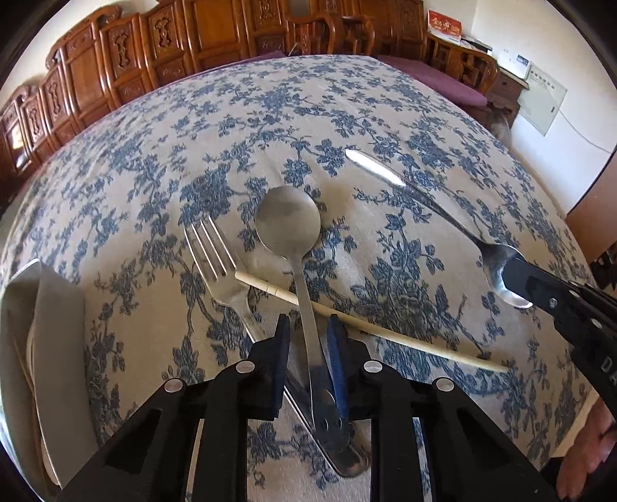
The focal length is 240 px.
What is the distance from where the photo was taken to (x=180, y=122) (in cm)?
25.3

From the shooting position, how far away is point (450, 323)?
0.421 feet

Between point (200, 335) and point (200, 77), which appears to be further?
point (200, 77)

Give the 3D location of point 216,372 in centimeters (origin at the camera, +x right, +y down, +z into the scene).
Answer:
(-5.1, 6.1, 11.6)

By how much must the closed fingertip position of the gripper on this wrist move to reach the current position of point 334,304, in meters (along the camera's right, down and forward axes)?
(0.016, -0.010, 0.006)

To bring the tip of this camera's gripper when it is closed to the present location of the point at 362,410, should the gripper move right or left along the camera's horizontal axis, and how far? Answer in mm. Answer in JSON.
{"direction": "right", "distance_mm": 17}

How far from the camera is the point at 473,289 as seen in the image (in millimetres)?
138

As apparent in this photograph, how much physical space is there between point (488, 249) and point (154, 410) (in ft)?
0.578

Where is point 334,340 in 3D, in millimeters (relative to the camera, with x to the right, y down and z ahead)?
(11, 33, 96)

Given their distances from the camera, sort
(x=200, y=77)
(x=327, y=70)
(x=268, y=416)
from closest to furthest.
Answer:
(x=268, y=416) → (x=327, y=70) → (x=200, y=77)

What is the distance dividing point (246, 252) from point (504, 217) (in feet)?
0.784

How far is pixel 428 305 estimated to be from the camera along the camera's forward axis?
0.441 ft

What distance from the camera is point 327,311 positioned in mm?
133

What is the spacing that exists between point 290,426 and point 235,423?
0.210 ft

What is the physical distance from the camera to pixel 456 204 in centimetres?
17.6

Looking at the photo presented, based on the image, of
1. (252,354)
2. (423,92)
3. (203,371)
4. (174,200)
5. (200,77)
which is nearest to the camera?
(252,354)

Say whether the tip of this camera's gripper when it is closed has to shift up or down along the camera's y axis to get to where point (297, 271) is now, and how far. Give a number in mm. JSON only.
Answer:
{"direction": "up", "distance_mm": 30}

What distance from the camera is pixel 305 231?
0.502 ft

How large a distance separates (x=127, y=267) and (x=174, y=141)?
0.172 meters

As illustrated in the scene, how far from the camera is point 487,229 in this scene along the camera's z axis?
0.165 meters

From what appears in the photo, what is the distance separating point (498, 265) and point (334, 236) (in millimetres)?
108

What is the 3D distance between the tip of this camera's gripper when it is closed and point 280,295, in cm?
2.3

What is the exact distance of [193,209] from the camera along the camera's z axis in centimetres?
17.1

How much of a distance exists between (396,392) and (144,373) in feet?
0.471

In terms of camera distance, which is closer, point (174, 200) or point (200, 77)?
point (174, 200)

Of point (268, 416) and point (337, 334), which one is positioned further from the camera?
point (337, 334)

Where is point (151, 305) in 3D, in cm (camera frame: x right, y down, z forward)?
(-10.6, 2.9, 13.4)
